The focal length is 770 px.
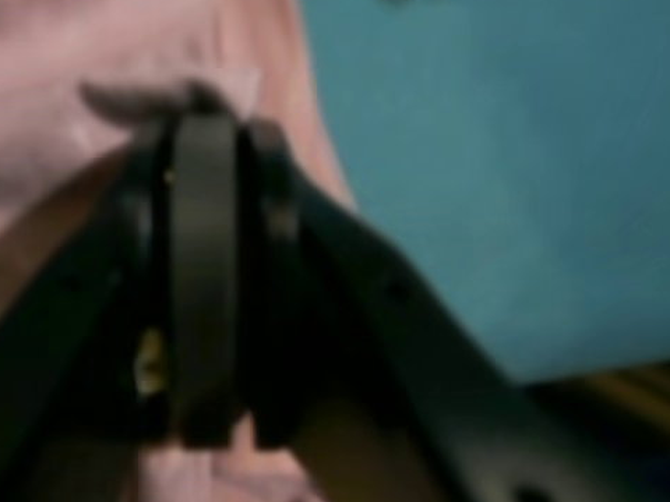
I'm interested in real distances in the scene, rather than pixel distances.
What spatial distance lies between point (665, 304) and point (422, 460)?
202mm

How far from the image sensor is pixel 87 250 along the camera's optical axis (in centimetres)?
8.5

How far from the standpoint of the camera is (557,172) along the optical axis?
22.2 cm

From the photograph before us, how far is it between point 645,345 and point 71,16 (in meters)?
0.19

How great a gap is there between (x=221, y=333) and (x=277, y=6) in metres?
0.11

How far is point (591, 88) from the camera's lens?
22.2 cm

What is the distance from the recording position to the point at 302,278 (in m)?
0.09

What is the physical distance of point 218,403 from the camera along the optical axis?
9.5 cm

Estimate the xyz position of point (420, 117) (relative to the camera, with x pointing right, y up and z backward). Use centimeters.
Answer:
(2.1, 3.5, -20.2)

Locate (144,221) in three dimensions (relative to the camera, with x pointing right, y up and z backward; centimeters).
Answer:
(-2.3, 0.4, -9.1)

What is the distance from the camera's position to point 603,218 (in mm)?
231

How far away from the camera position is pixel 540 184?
220 millimetres

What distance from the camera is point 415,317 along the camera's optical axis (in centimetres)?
7.9

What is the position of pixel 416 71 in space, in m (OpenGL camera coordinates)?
(0.020, 0.046, -0.199)

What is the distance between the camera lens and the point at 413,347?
7.4 centimetres

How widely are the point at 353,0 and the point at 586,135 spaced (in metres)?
0.08
